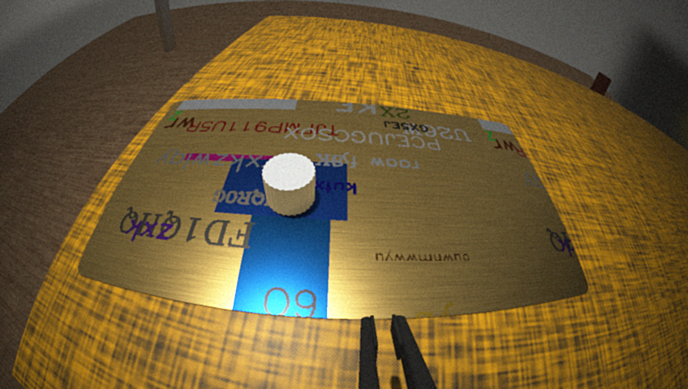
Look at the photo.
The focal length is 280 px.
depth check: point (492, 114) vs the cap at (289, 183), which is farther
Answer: point (492, 114)
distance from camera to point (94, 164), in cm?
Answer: 110.2 cm
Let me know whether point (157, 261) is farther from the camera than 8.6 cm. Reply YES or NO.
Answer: YES
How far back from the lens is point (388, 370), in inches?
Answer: 5.4 in
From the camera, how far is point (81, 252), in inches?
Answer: 6.2 in
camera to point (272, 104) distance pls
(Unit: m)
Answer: 0.299 m
